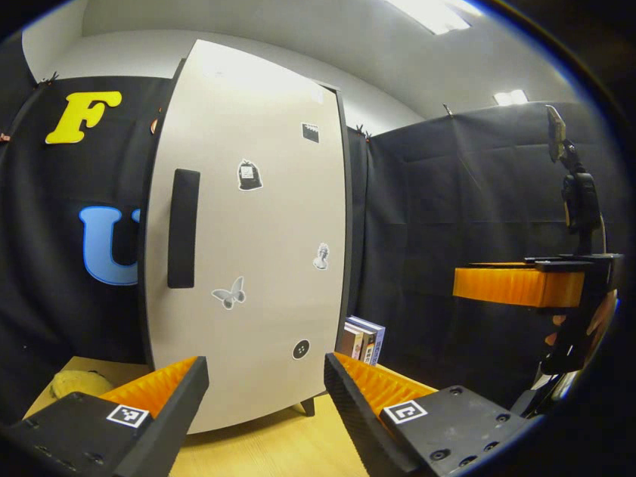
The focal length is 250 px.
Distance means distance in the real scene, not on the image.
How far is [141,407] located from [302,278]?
31.8cm

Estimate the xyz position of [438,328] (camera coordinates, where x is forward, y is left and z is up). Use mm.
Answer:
(996, -607, -470)

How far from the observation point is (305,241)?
0.380 meters

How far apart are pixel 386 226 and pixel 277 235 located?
1.174m

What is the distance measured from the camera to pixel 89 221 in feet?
1.801

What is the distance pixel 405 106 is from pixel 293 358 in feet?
9.537

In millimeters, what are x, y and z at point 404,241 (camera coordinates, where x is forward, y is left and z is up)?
(1292, -484, -17)

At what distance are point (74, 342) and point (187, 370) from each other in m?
0.932

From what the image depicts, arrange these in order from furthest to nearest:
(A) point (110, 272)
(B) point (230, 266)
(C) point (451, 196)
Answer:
(C) point (451, 196) → (A) point (110, 272) → (B) point (230, 266)

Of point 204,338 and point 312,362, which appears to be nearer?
point 204,338

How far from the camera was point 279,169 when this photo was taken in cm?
34.3

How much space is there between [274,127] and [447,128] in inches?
48.85

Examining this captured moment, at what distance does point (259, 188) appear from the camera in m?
0.315

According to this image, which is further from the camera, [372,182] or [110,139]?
[372,182]

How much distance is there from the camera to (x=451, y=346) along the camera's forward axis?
0.950 meters

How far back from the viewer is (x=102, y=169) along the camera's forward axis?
22.82 inches

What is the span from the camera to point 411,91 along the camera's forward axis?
2.052 m

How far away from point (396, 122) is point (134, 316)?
2.617m

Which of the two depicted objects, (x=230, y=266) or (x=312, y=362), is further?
(x=312, y=362)

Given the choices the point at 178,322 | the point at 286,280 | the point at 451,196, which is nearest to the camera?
the point at 178,322

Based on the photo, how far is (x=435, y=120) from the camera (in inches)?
45.88

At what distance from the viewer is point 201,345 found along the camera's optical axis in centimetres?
24.3

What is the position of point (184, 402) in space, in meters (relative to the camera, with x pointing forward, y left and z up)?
(0.078, 0.058, -0.092)
